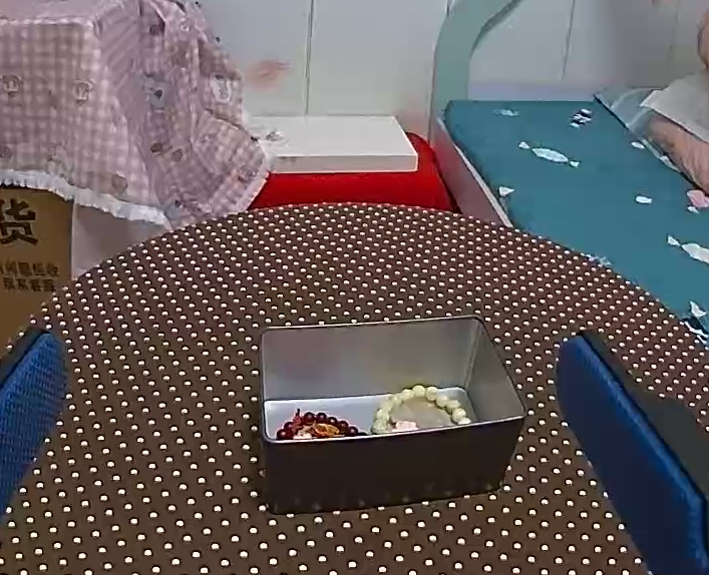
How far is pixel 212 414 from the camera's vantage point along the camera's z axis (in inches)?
15.94

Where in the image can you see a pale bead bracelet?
[422, 406]

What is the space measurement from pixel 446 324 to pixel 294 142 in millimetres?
1285

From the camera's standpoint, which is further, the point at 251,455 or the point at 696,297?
the point at 696,297

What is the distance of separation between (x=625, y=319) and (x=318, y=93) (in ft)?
4.625

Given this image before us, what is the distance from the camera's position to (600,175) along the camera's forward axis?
1.422 m

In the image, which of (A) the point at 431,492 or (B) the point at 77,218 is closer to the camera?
(A) the point at 431,492

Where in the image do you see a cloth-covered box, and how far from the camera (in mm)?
(61, 108), 945 mm

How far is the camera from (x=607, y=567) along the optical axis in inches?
12.36

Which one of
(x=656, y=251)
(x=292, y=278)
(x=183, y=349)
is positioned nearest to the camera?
(x=183, y=349)

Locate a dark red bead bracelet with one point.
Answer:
(317,426)

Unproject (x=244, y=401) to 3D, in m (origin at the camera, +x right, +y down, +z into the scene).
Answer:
(-0.075, 0.080, 0.419)

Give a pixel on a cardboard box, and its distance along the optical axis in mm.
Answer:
(1,258), 1125 mm

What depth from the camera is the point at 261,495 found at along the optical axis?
0.356 meters

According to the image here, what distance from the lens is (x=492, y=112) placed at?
172.2 cm

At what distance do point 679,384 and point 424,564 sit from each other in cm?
25.5

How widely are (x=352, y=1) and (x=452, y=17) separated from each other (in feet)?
0.972

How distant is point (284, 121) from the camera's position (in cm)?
171.9

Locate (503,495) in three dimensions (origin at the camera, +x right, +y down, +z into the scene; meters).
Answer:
(0.092, 0.132, 0.362)

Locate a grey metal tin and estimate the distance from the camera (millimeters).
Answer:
(389, 474), 334 millimeters

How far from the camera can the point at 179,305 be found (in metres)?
0.500

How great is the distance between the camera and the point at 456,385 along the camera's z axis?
0.432 metres
